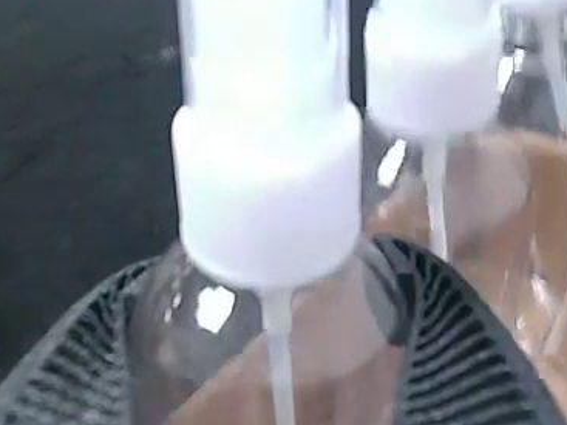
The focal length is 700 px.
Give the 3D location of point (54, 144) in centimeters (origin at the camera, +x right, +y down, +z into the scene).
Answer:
(-8.8, -2.6, 27.2)

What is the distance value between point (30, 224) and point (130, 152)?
0.04 meters

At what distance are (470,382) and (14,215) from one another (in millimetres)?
197

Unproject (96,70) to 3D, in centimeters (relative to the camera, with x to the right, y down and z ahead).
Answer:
(-8.1, -6.2, 30.3)

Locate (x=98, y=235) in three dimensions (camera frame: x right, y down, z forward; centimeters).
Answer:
(-6.2, 0.8, 23.9)

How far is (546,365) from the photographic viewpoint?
19.6cm

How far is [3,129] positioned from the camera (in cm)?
28.1

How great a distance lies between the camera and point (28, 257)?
0.771ft

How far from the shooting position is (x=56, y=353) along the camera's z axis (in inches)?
3.88

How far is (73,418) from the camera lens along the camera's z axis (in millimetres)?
91

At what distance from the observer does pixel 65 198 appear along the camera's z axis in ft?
0.83

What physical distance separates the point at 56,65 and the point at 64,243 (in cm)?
10.5

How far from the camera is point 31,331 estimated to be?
215 millimetres

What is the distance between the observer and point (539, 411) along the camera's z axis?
0.09m

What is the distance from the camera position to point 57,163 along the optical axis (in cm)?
26.5
